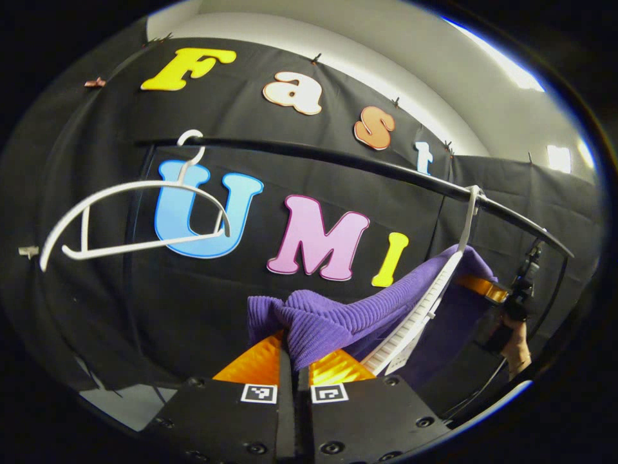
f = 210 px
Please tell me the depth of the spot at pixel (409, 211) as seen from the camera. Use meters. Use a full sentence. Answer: The estimated depth of the spot at pixel (409, 211) from the camera is 0.875 m.
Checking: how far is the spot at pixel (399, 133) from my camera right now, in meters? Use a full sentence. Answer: The distance between the camera and the spot at pixel (399, 133) comes out to 0.821 m.
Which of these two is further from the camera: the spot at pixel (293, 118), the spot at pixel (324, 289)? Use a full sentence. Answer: Measured from the camera, the farther of the spot at pixel (293, 118) and the spot at pixel (324, 289) is the spot at pixel (324, 289).
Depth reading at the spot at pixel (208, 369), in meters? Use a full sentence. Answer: Relative to the camera, the spot at pixel (208, 369) sits at a depth of 0.526 m.
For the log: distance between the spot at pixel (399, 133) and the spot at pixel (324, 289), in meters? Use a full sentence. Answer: The vector from the spot at pixel (399, 133) to the spot at pixel (324, 289) has a length of 0.868 m.
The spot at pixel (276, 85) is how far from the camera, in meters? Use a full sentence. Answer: Relative to the camera, the spot at pixel (276, 85) sits at a depth of 0.562 m.
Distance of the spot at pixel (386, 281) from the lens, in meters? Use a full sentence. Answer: As far as I can tell, the spot at pixel (386, 281) is 0.864 m from the camera.
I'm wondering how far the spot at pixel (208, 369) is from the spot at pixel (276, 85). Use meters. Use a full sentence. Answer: The spot at pixel (276, 85) and the spot at pixel (208, 369) sit about 1.203 m from each other.
